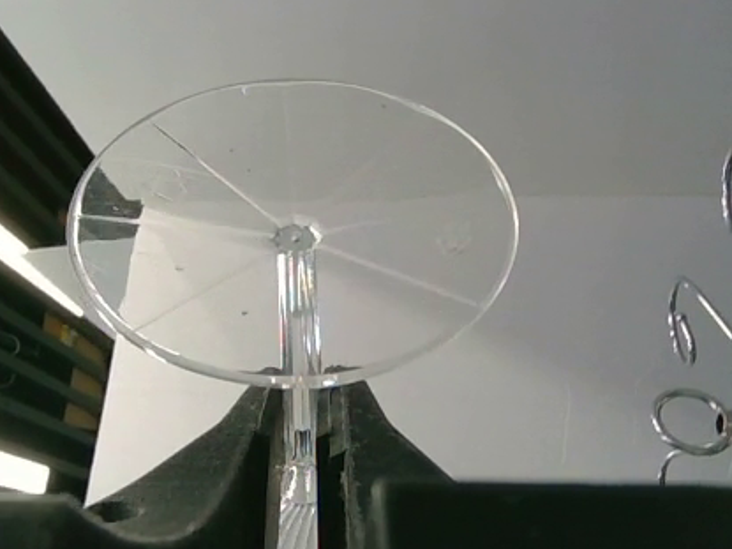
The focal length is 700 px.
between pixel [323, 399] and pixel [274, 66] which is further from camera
Pixel [274, 66].
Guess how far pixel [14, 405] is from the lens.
Around 2515 mm.
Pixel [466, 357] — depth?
Around 899 mm.
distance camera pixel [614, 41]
Around 724 mm.
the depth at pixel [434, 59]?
Around 764 mm.
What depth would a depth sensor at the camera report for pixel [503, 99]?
Around 815 mm.
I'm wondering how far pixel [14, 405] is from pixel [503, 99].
Around 2349 mm.
